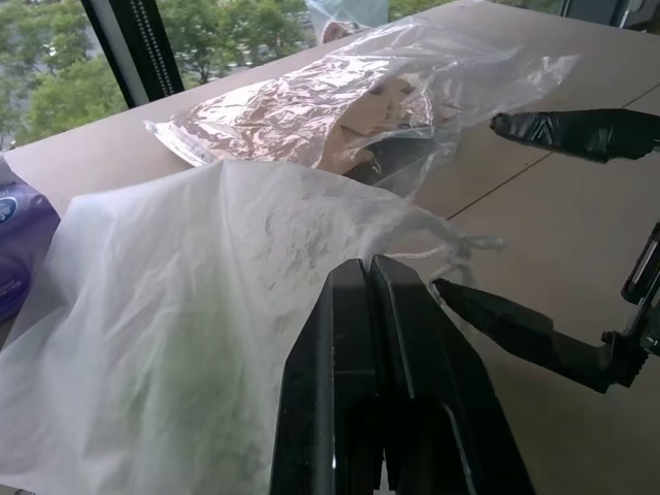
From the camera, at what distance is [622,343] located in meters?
0.150

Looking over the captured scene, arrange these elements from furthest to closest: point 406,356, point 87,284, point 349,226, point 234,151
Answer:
point 234,151 → point 87,284 → point 349,226 → point 406,356

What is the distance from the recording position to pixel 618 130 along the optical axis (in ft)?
0.463

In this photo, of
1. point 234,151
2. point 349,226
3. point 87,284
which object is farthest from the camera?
point 234,151

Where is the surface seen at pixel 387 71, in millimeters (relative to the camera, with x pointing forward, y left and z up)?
(394, -52, 171)

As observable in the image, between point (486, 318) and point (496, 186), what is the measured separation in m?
0.168

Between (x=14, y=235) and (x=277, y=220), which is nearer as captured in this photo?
(x=277, y=220)

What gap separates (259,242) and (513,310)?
0.099 m

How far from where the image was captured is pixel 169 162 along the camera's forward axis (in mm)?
355

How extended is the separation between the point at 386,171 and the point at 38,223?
0.230m

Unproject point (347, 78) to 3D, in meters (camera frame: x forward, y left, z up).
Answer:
(0.397, -0.013, 0.165)

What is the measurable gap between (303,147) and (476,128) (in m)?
0.153

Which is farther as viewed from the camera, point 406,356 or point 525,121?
point 525,121

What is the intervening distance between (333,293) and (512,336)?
0.106 m

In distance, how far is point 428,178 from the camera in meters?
0.302

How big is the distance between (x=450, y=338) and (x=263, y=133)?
1.027ft

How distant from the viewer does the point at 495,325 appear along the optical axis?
15.3 cm

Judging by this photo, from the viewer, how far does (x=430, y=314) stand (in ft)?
0.228

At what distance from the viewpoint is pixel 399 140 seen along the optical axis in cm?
33.0

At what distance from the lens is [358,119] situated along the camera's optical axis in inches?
13.21

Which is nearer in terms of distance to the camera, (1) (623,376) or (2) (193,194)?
(1) (623,376)

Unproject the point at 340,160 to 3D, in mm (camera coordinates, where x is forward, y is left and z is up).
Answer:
(301, -5, 65)

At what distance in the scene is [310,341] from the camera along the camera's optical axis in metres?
0.067
